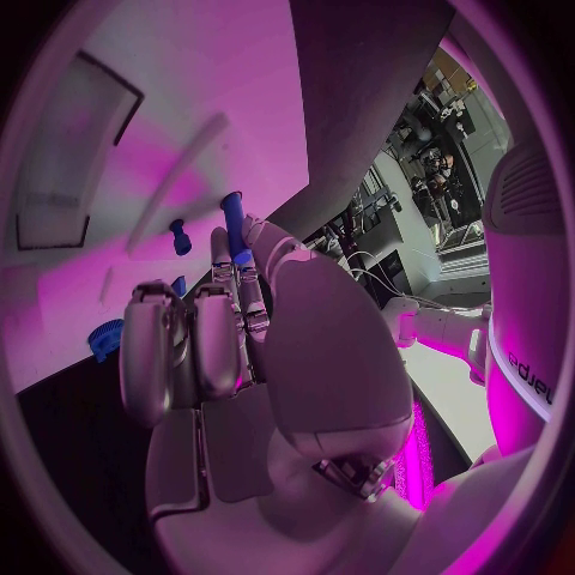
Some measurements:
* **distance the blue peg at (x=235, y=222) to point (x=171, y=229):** 5.3 centimeters
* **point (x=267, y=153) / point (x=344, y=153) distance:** 15.3 centimeters
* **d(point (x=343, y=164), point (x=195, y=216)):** 24.3 centimeters
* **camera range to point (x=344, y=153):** 20.5 centimeters
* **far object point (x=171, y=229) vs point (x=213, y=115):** Point (x=171, y=229)
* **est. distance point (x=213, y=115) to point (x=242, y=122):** 2.2 centimeters
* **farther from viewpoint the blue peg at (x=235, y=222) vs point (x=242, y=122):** The blue peg at (x=235, y=222)
